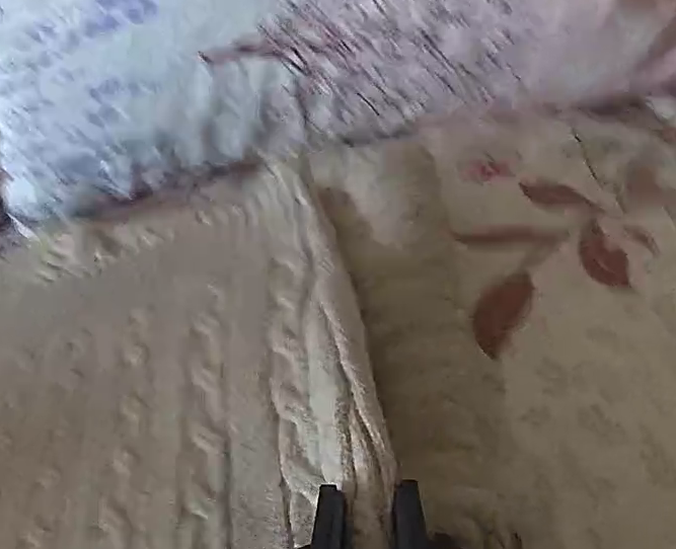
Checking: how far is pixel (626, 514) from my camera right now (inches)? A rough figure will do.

5 in

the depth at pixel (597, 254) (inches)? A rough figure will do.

8 in

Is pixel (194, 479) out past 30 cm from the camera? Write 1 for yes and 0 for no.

0

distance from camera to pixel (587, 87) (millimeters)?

246 mm

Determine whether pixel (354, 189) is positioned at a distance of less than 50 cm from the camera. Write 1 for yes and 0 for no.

1

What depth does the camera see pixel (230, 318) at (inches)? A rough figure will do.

7 in

